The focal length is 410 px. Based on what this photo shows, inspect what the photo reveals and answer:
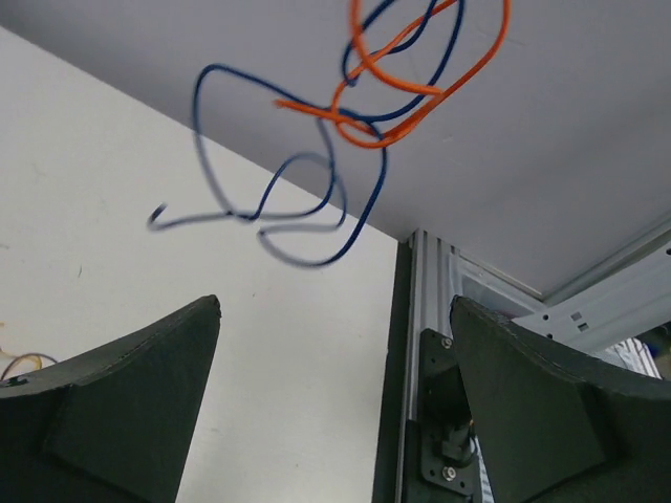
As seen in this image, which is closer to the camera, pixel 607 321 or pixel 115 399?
pixel 115 399

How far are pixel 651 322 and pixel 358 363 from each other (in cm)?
28.9

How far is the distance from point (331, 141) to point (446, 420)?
0.422 metres

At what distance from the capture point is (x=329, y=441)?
41.3 centimetres

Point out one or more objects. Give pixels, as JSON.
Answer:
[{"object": "orange cable", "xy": [419, 89]}, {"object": "blue cable", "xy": [315, 225]}]

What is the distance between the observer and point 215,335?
0.476ft

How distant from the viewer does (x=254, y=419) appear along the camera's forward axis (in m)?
0.390

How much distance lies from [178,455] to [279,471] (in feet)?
0.974

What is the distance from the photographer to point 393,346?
1.750 ft

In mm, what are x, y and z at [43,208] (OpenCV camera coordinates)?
(-299, -51, 414)

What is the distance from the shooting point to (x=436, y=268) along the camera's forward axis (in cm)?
67.6

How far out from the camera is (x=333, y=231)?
610 mm

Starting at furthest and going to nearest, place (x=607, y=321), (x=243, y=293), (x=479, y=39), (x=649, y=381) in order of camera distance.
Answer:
(x=479, y=39), (x=243, y=293), (x=607, y=321), (x=649, y=381)

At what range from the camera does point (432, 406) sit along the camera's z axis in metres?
0.480

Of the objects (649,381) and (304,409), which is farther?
(304,409)

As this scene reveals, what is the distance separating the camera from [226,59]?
0.571 meters

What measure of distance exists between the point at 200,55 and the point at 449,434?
0.591 meters

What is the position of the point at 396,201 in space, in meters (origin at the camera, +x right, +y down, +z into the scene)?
(0.099, -0.094, 0.692)
